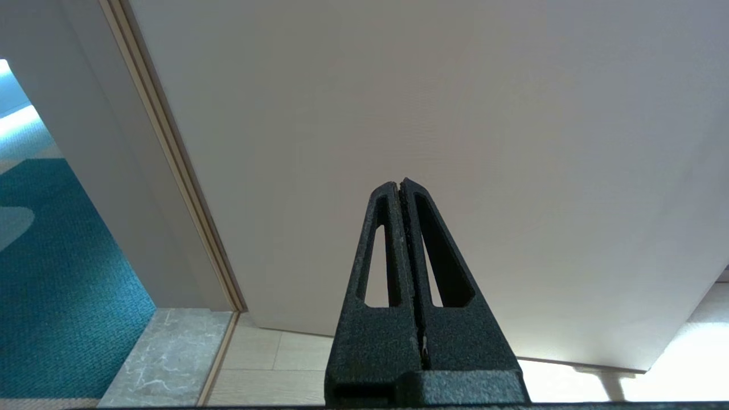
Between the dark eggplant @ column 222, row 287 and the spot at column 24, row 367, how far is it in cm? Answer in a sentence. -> I can't answer that: there isn't a dark eggplant in the photo.
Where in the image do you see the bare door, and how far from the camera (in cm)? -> column 427, row 102, 55.1cm
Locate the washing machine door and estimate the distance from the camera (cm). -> I don't see any washing machine door in this image.
